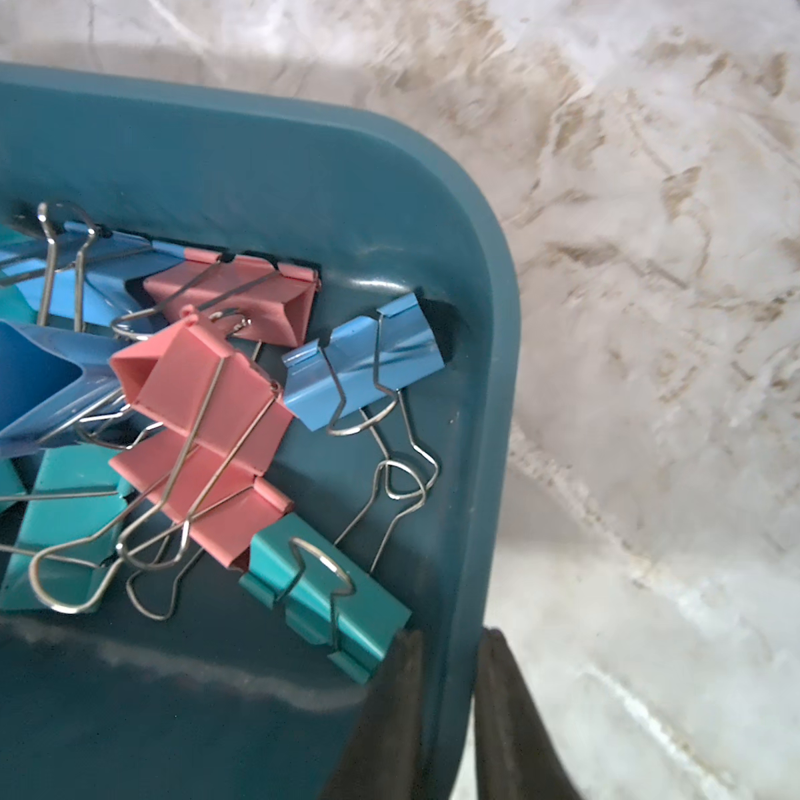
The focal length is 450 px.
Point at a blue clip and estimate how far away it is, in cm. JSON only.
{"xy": [408, 351], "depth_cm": 14.3}
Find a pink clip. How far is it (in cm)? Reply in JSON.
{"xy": [275, 307], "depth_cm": 14.5}
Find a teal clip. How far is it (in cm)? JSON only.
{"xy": [75, 468], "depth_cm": 14.4}
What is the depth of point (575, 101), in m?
0.18
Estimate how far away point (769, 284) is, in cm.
16.2
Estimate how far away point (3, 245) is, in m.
0.15
